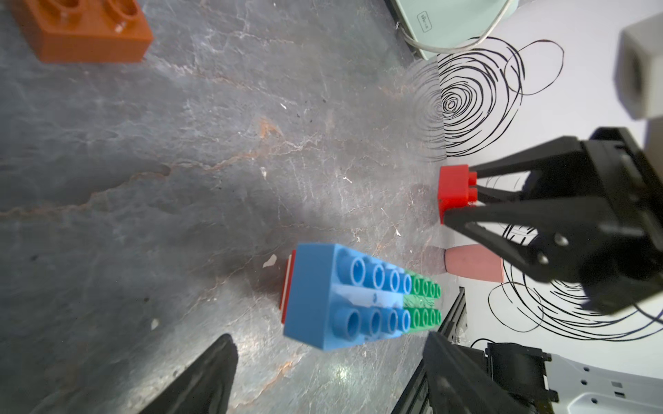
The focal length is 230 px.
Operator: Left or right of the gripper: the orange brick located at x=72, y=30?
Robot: left
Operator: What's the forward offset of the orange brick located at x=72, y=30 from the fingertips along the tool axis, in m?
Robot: 0.029
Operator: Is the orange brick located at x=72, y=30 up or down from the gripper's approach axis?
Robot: up
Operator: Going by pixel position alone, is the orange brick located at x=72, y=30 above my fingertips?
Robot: yes
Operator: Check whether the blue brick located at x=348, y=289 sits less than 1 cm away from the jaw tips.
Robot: no
